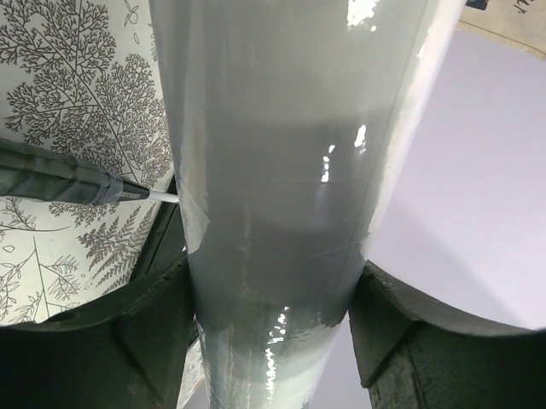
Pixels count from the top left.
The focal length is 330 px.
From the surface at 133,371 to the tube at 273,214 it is 0.050m.
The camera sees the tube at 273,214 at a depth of 0.081m.
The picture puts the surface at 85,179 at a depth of 0.174m.
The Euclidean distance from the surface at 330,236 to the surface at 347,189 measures 0.015m.
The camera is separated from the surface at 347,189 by 0.079m.
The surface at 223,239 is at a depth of 0.090m.
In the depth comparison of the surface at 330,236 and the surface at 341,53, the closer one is the surface at 341,53.
